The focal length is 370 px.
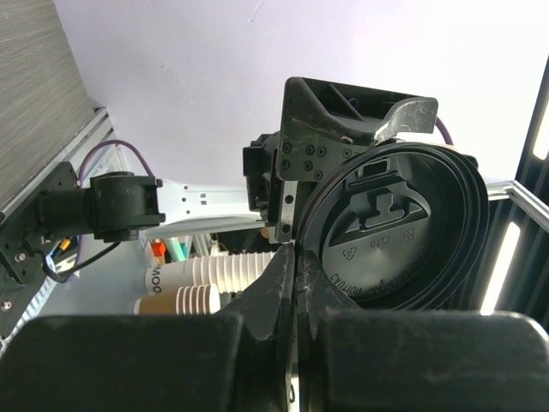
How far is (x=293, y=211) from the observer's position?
0.248m

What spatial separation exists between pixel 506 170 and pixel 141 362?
1.028 metres

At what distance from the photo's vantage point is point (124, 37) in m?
0.671

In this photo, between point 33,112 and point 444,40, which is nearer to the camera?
point 33,112

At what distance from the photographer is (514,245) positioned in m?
2.707

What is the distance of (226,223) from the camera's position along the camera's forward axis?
81.3cm

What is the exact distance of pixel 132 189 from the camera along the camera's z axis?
47.5 cm

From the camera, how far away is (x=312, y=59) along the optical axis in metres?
0.707

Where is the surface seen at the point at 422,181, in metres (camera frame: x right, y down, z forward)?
(0.065, -0.011, 0.158)

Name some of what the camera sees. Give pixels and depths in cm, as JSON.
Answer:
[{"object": "lid", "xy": [400, 227], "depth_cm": 16.1}]

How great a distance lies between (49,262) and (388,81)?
662mm

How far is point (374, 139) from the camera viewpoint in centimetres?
15.2

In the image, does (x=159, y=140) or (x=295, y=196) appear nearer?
(x=295, y=196)

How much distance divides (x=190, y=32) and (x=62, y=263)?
44.0cm

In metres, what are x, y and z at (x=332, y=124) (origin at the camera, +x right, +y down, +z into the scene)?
(0.025, -0.035, 0.157)

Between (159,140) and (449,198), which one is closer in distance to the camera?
(449,198)

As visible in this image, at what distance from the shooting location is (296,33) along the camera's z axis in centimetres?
68.0

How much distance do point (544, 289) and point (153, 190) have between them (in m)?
2.922
